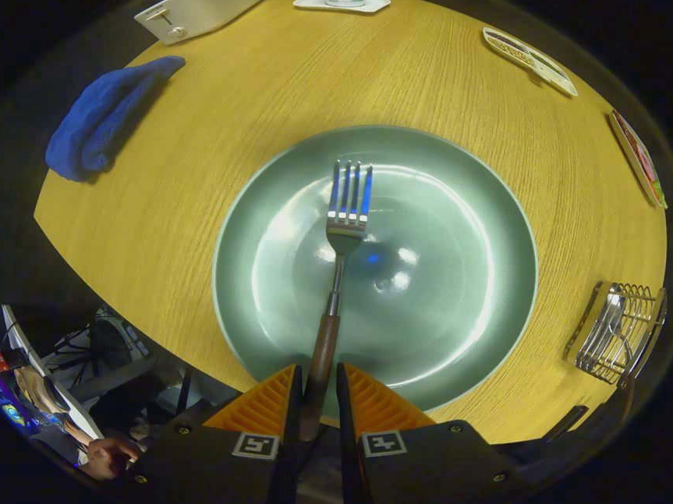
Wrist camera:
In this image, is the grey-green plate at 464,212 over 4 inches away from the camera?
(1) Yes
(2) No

(1) Yes

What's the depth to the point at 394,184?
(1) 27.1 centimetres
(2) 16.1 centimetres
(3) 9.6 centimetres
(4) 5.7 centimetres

(2) 16.1 centimetres

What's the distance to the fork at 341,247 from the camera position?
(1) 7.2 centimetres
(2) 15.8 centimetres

(2) 15.8 centimetres

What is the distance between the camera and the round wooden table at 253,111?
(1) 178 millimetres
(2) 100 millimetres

(1) 178 millimetres

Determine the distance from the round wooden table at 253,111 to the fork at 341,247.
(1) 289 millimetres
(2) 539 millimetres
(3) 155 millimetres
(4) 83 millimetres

(3) 155 millimetres

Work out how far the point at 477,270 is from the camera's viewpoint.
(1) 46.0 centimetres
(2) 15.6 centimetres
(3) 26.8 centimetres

(2) 15.6 centimetres

